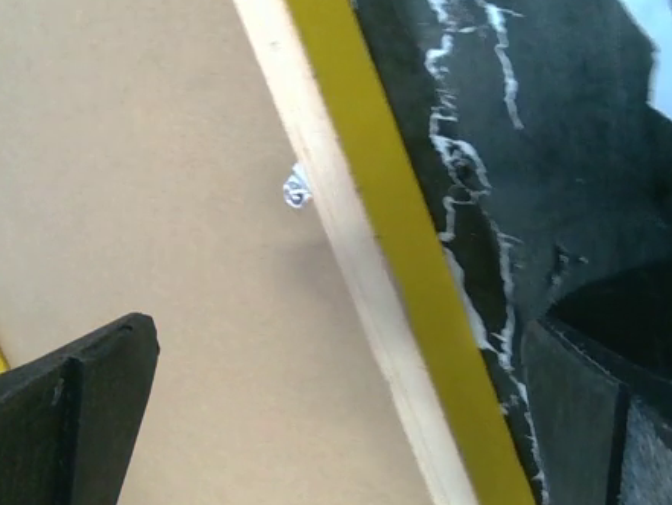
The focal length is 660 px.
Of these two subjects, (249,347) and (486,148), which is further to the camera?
(249,347)

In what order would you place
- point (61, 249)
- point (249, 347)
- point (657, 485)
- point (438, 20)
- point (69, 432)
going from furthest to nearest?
point (61, 249) > point (249, 347) > point (438, 20) > point (69, 432) > point (657, 485)

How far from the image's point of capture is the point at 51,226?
29.7cm

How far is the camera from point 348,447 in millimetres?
213

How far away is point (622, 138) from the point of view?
120mm

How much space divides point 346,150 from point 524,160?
0.04 meters

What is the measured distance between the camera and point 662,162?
0.12 m

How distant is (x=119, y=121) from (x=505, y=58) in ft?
0.47

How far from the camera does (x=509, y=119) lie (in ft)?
0.44

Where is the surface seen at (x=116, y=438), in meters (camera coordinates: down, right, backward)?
(0.036, -0.042, -0.128)

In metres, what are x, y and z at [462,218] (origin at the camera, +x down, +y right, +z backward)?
(-0.008, 0.029, -0.152)

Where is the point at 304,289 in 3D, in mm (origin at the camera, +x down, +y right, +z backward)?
(11, -9, -198)

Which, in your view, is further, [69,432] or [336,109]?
[336,109]

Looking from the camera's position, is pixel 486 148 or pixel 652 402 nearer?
pixel 652 402

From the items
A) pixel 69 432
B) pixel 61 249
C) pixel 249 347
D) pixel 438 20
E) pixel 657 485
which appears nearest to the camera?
pixel 657 485

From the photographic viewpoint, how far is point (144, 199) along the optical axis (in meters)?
0.23

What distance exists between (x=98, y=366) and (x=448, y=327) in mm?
79

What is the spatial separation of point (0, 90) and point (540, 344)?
0.807ft

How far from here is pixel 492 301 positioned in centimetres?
15.4

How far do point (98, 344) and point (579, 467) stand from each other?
0.291 ft

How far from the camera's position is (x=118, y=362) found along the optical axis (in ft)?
0.42

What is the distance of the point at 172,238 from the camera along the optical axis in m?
0.23
